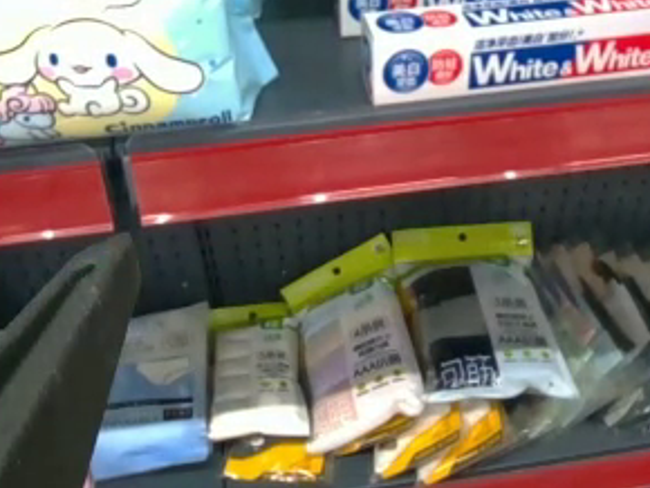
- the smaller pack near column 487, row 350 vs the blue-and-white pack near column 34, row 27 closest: The blue-and-white pack
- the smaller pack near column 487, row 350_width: 0.128 metres
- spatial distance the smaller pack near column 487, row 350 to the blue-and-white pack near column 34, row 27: 0.463 metres
